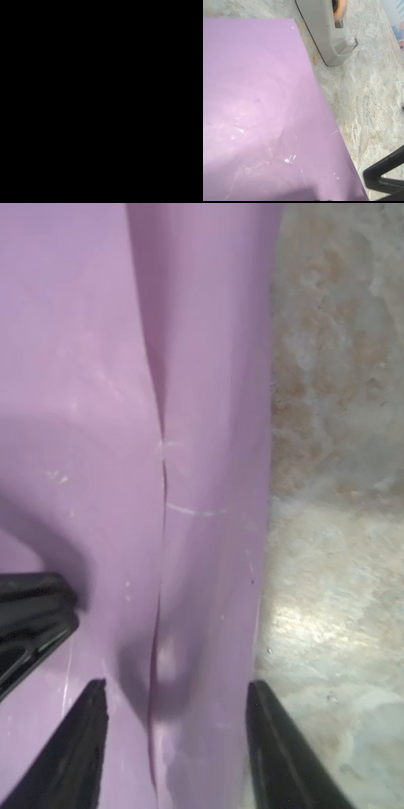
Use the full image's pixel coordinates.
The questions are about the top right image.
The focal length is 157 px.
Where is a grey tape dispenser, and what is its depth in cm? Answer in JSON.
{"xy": [326, 23], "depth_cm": 22.8}
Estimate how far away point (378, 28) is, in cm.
43.3
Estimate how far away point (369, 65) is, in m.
0.348
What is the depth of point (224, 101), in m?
0.064
